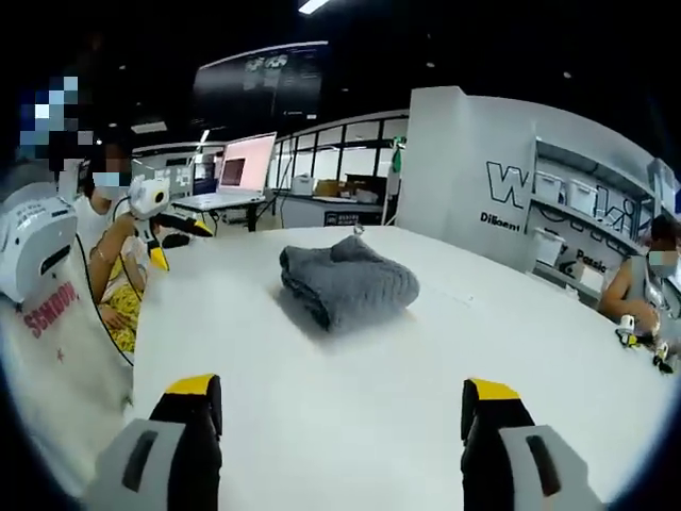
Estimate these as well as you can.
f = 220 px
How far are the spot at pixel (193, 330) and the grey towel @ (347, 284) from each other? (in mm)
approximately 231 millimeters
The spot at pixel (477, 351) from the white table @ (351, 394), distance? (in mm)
approximately 209 millimeters
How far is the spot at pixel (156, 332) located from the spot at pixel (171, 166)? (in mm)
approximately 7142 millimeters
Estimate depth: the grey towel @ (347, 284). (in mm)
approximately 306 millimeters
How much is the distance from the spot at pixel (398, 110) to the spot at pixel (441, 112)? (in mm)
approximately 1039 millimeters
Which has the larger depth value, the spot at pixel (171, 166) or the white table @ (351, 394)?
the spot at pixel (171, 166)
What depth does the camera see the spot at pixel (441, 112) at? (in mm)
approximately 2238 millimeters
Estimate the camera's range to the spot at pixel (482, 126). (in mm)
approximately 1965 millimeters
